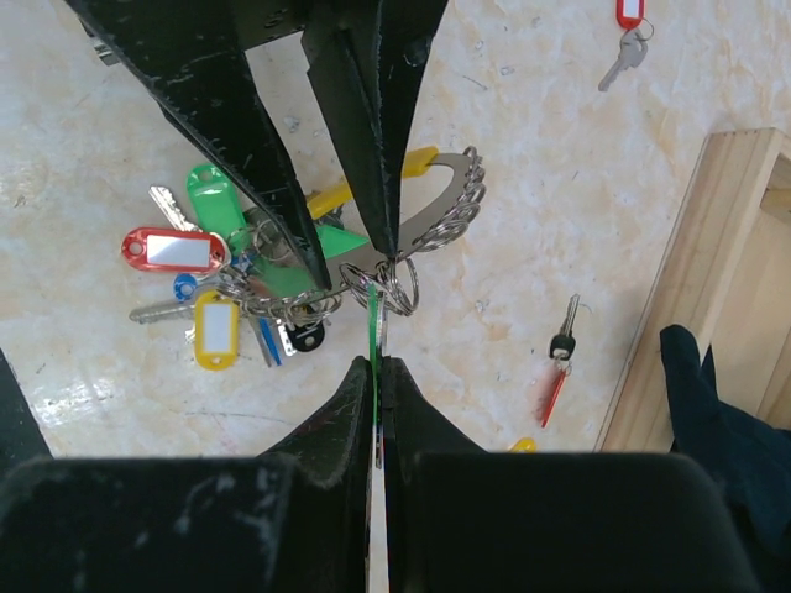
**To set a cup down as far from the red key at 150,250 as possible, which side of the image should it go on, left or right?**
right

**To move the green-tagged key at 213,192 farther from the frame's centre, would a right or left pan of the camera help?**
right

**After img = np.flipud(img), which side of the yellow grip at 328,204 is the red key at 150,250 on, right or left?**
left

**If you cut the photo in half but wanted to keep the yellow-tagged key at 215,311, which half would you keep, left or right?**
left

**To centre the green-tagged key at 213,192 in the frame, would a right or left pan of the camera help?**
left

